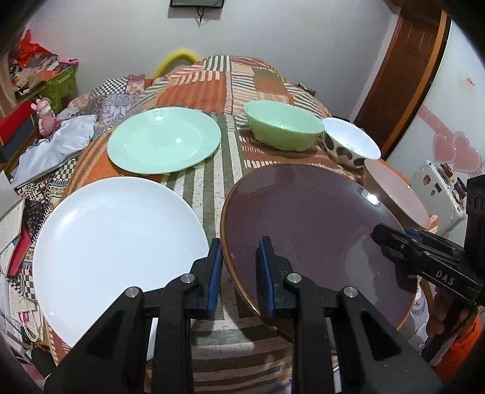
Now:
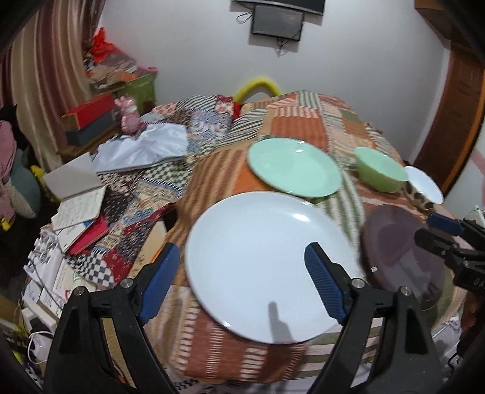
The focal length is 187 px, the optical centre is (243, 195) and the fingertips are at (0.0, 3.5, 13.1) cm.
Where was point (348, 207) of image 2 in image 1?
[219, 177]
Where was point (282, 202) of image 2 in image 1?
[122, 188]
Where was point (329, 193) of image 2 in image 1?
[196, 162]
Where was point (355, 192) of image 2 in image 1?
[238, 156]
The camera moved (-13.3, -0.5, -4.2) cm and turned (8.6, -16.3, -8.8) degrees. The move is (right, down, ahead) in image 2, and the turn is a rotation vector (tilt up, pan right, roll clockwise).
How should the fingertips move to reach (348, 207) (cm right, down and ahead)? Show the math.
Match in image 1: (219, 177)
Lens distortion: too large to triangulate
Estimated depth ≈ 26.7 cm
Right of the camera ≈ 17.1 cm
Down from the camera ≈ 1.9 cm
Offset = (right, down, depth) - fingertips = (17.1, 1.9, 26.7) - (0.0, 3.5, 13.1) = (17.1, -1.6, 13.6) cm
Between the fingers? no
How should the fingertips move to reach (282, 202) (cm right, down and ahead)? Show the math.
Match in image 1: (122, 188)
Lens distortion: too large to triangulate
Estimated depth ≈ 25.3 cm
Right of the camera = (x - centre x) × depth / focal length = (282 - 243) × 25.3 / 187 = 5.3 cm
Down from the camera = (y - centre y) × depth / focal length = (202 - 195) × 25.3 / 187 = 0.9 cm
Offset = (right, down, depth) - fingertips = (5.3, 0.9, 25.3) - (0.0, 3.5, 13.1) = (5.3, -2.6, 12.2) cm
Between the fingers? no
